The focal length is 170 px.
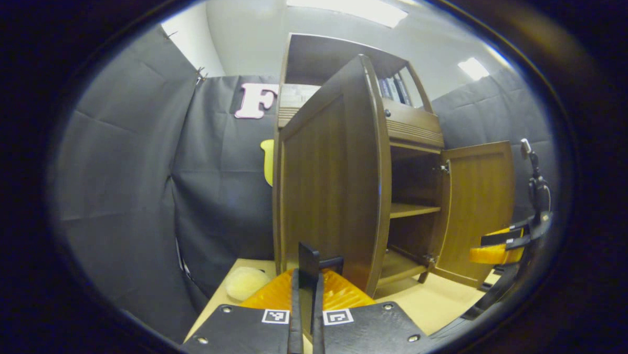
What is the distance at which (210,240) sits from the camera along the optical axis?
68.2 cm

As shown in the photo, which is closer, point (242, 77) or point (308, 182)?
point (308, 182)

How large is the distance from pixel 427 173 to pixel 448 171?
0.378 ft

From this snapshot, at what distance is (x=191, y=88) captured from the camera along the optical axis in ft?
2.333

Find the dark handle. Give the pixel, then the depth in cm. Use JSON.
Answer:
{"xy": [309, 254], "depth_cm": 10.5}

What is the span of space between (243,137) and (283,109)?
548 millimetres

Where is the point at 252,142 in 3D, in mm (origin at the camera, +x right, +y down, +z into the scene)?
(-320, -206, 821)

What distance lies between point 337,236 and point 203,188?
79.4 centimetres

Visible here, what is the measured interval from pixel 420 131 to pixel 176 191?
1089mm

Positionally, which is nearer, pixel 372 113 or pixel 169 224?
pixel 372 113

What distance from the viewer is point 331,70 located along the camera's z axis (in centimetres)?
67.3

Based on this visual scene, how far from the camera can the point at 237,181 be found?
768mm

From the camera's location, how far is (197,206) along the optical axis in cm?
68.0

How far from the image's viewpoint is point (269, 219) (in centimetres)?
78.8

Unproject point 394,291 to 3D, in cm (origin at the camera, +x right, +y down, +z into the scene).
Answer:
(31.7, 48.8, 44.3)

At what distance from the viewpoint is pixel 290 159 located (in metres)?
0.297

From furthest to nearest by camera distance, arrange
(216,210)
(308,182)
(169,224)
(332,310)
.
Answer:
(216,210) > (169,224) > (308,182) > (332,310)

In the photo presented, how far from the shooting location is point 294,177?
0.276m
